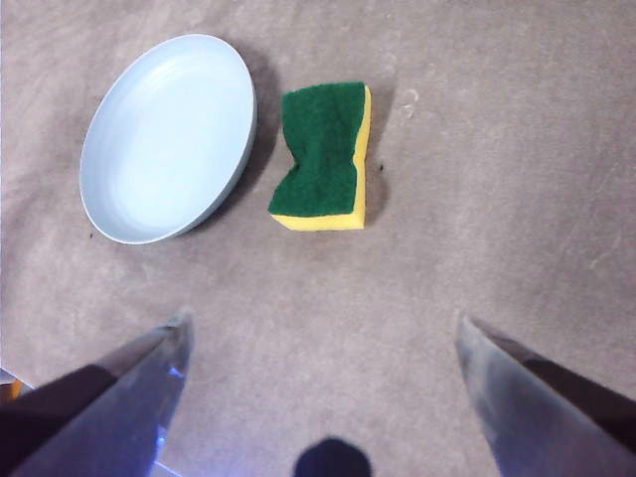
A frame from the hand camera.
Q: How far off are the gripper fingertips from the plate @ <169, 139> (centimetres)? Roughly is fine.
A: 35 cm
